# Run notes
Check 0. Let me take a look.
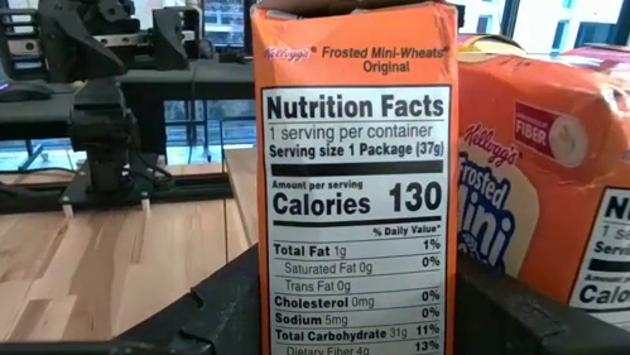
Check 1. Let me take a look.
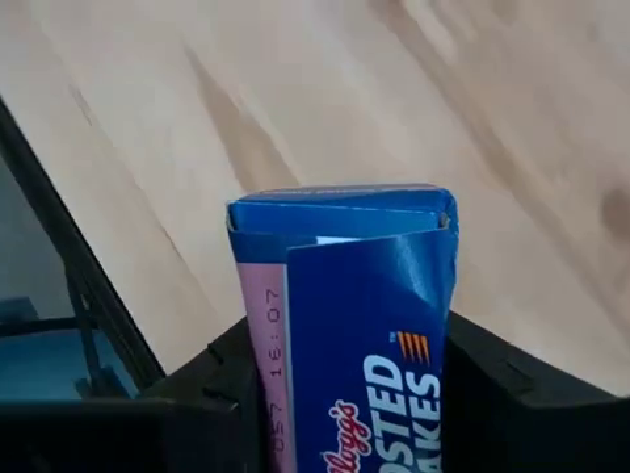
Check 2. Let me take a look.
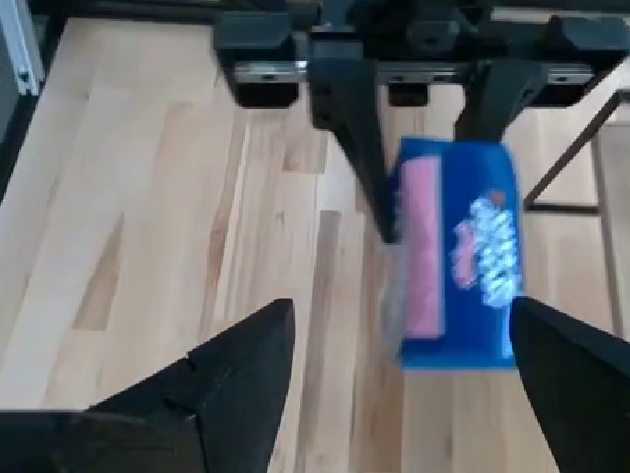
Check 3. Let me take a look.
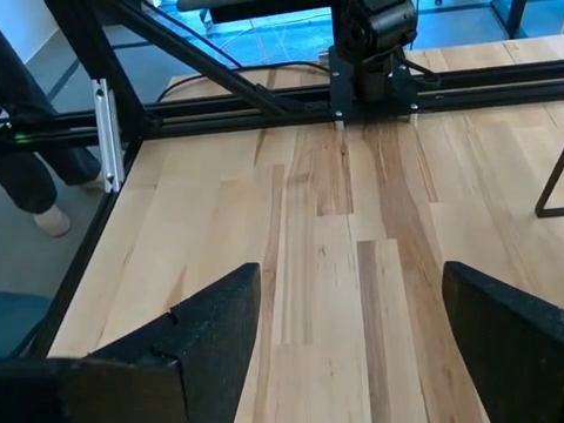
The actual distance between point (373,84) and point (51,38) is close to 366 cm.
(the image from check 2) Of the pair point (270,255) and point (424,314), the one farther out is point (270,255).
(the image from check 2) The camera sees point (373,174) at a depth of 19 cm.
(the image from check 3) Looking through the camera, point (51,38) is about 331 cm away.
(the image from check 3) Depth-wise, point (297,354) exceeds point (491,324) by 27 cm.
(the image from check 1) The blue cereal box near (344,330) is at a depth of 7 cm.
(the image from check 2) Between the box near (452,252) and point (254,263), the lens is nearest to the box near (452,252).
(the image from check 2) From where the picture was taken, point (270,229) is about 45 cm away.
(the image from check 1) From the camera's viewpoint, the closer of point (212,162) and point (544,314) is point (544,314).
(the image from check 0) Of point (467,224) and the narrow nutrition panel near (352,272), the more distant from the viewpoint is point (467,224).
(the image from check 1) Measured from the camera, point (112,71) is 25 cm away.
